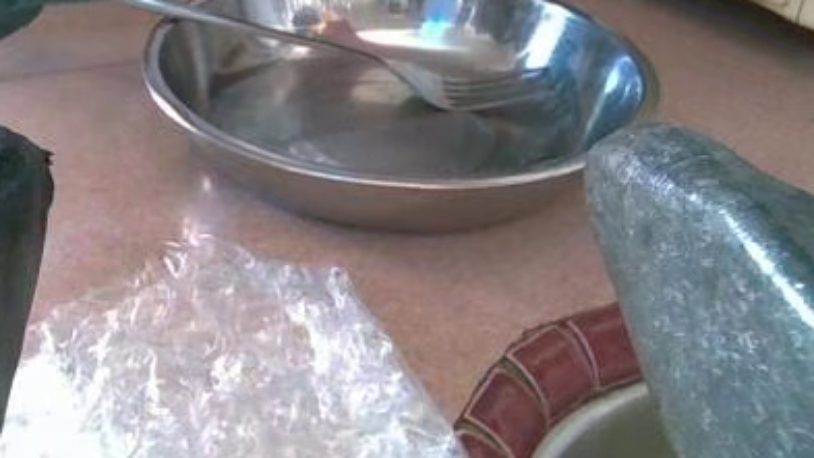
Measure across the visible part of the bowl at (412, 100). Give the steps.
Physical size: about 14.9 cm
Edge pixels: (147, 83), (643, 116)
Size in the image = sqrt((643 - 147)^2 + (116 - 83)^2) = 497 px
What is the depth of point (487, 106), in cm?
29.2
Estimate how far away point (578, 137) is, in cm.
26.6
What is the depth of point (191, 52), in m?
0.297
